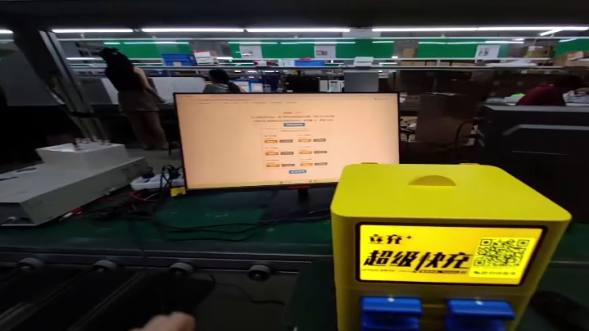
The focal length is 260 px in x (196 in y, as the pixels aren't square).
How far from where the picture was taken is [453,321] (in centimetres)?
27.5

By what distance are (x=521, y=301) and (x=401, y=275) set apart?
0.16m

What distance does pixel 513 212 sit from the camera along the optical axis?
211 millimetres

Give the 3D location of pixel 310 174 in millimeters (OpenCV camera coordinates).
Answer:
(46, 31, 680)

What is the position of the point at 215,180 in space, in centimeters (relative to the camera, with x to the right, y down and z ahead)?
(-18.9, 4.9, 72.4)

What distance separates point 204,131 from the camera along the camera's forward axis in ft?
2.29

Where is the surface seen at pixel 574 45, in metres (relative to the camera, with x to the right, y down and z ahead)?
(3.509, -2.042, 2.542)

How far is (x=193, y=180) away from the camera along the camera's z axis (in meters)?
0.73

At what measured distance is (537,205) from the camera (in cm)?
21.7

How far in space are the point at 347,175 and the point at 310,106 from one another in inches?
14.53

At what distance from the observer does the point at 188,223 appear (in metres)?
0.72

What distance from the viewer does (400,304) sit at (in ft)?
0.94

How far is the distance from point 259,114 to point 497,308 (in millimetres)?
648

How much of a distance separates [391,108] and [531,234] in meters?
0.51

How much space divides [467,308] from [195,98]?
727 millimetres

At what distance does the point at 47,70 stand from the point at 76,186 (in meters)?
0.52

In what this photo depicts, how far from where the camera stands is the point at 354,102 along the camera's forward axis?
63.8 cm

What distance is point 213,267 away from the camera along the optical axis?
2.021 ft
